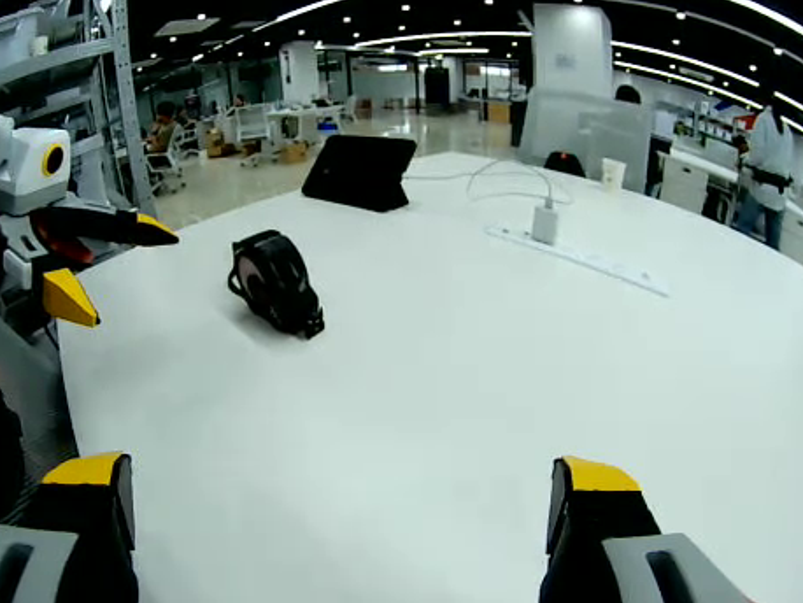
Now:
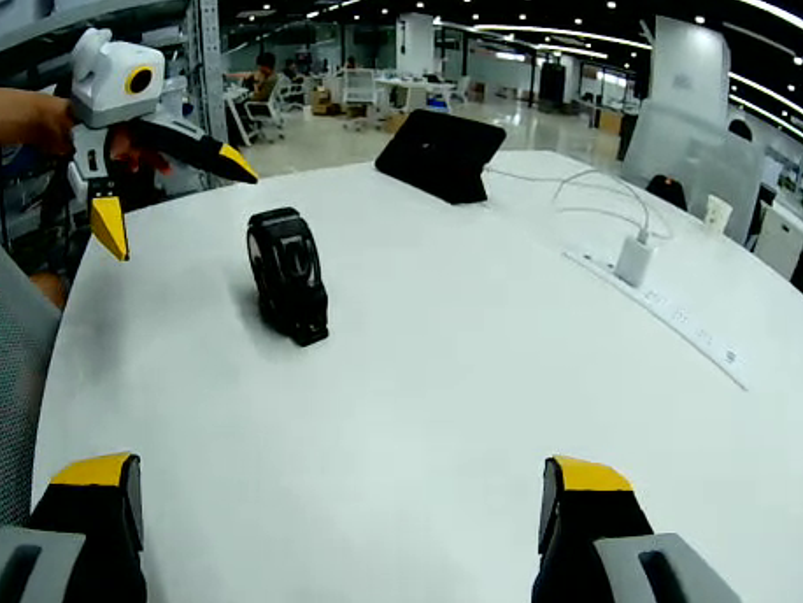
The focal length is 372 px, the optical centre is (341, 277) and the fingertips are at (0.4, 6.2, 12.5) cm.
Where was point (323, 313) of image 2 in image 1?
[317, 310]
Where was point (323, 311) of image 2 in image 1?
[316, 308]
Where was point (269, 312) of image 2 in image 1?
[270, 319]
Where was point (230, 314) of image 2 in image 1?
[232, 330]
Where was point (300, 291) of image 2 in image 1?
[296, 296]
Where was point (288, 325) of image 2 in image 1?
[291, 324]
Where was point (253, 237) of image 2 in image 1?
[246, 259]
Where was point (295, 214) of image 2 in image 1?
[277, 234]
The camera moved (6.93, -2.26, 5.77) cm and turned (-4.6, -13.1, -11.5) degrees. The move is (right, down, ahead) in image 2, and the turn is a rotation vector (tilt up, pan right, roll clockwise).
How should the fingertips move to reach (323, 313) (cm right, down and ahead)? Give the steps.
In image 1: (317, 310)
Lens distortion: small
Without the rotation = (317, 310) rotated by (4.6, 13.1, 11.5) degrees = (399, 283)
Parallax in x = 399 - 323 = 76 px
Pixels from centre = 399 - 341 = 58 px
Depth = (focal length * move right - pixels from centre * move ahead) / parallax = (372 * 6.93 - 58 * 5.77) / 76 = (2577.96 - 334.66) / 76 = 2243.3 / 76 = 29.5 cm
Right of the camera = (x - centre x) * depth / focal length = (323 - 341) * 29.5 / 372 = -1.4 cm
Down from the camera = (y - centre y) * depth / focal length = (313 - 277) * 29.5 / 372 = 2.9 cm
From the fingertips = (right, down, depth) - fingertips = (-1.4, 2.9, 29.5) - (0.4, 6.2, 12.5) = (-1.8, -3.3, 17.0) cm
If I closed now, would that point be between the fingertips? no
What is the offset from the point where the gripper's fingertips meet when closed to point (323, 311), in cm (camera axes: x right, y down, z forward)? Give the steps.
In image 1: (316, 308)
Lens distortion: small
Without the rotation = (316, 308) rotated by (4.6, 13.1, 11.5) degrees = (398, 281)
Parallax in x = 398 - 323 = 75 px
Pixels from centre = 398 - 341 = 57 px
Depth = (focal length * move right - pixels from centre * move ahead) / parallax = (372 * 6.93 - 57 * 5.77) / 75 = (2577.96 - 328.89) / 75 = 2249.07 / 75 = 30.0 cm
Right of the camera = (x - centre x) * depth / focal length = (323 - 341) * 30.0 / 372 = -1.5 cm
Down from the camera = (y - centre y) * depth / focal length = (311 - 277) * 30.0 / 372 = 2.7 cm
From the fingertips = (right, down, depth) - fingertips = (-1.5, 2.7, 30.0) - (0.4, 6.2, 12.5) = (-1.9, -3.5, 17.5) cm
If I closed now, would that point be between the fingertips? no
